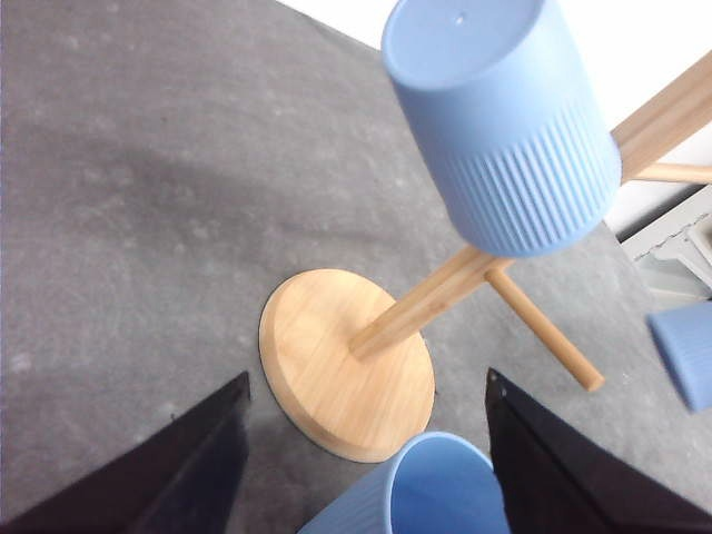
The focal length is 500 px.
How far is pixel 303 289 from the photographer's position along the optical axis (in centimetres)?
38.2

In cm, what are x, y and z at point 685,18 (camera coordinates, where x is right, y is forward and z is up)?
(57.3, 91.7, 45.0)

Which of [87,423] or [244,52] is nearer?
[87,423]

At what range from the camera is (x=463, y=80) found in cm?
16.4

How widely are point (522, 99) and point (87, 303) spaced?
0.259 m

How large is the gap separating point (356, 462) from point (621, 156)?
0.802 feet

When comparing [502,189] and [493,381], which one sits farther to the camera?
[502,189]

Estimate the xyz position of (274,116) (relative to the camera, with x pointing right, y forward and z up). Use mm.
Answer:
(-97, 512, 151)

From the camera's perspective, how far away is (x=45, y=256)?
0.294m

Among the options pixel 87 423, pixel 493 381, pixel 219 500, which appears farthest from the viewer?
pixel 87 423

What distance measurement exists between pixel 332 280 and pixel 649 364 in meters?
0.539

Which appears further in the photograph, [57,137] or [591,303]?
[591,303]

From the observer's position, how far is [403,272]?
0.493 m

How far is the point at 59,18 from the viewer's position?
0.408m

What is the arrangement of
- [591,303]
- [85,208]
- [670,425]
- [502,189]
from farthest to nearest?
[591,303], [670,425], [85,208], [502,189]

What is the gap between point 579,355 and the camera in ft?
0.828

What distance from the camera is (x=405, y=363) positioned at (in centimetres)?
40.4

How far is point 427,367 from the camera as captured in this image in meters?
0.417

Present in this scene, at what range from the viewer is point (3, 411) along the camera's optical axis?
239 mm

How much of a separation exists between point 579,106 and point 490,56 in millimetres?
44

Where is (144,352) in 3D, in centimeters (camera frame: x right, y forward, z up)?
(-13.2, 29.6, -5.0)

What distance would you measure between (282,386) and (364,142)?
13.65 inches

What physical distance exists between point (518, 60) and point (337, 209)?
33.4 centimetres
